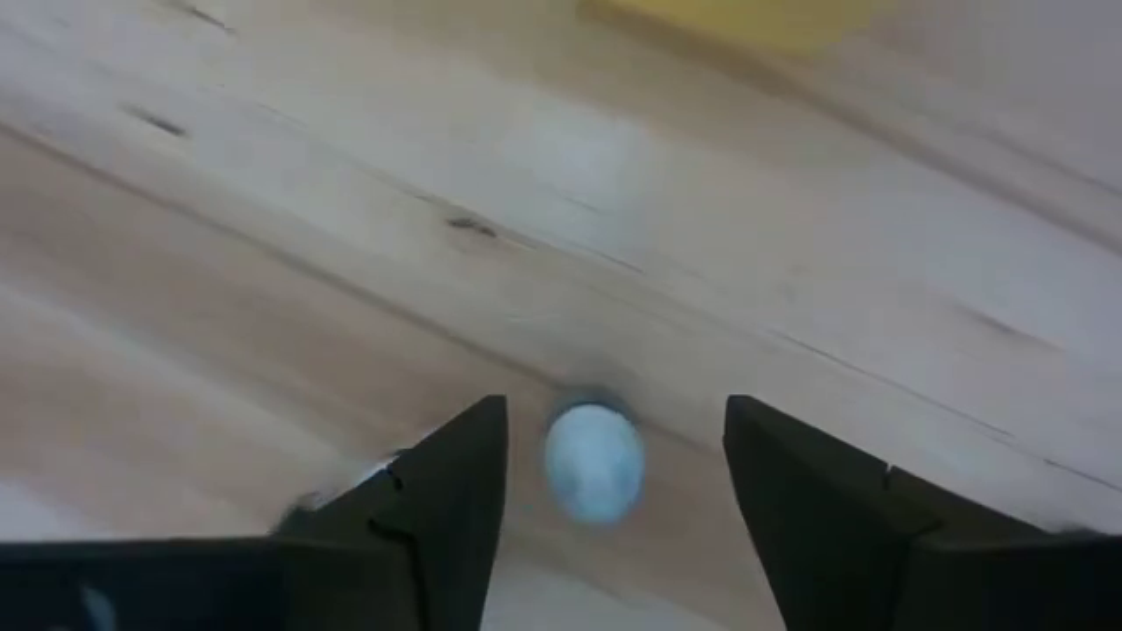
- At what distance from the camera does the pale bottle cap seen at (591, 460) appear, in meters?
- Depth: 0.109 meters.
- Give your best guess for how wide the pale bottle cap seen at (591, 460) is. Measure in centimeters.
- That'd be about 2.0 centimeters.
